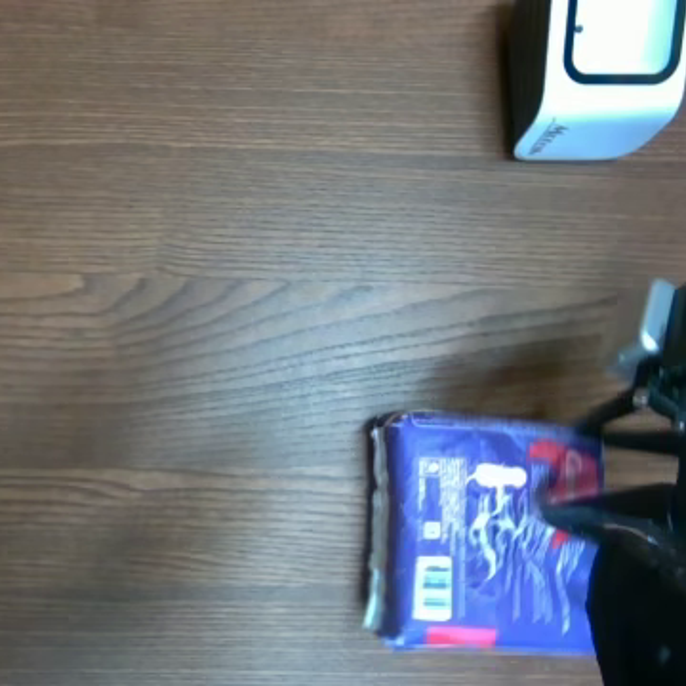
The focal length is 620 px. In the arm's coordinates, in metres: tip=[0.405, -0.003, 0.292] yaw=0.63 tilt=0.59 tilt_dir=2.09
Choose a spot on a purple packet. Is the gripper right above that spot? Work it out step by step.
Purple packet: at (477, 572)
Where the gripper would land: (214, 461)
Error right in the image ≈ 0.143 m
Error up in the image ≈ -0.056 m
Image right, in the arm's axes = (cos(yaw), sin(yaw)) = (cos(0.63), sin(0.63)) = (0.808, 0.589)
Image up, in the arm's axes = (-sin(yaw), cos(yaw)) = (-0.589, 0.808)
Move = error right × image right + error up × image up = 0.143 × (0.808, 0.589) + (-0.056) × (-0.589, 0.808) = (0.149, 0.039) m
Target = tip + move = (0.405, -0.003) + (0.149, 0.039) = (0.554, 0.036) m
Distance to move = √(0.149² + 0.039²) = 0.154 m
Lined up (within 0.02 m)? 0.154 ≥ 0.02, so no
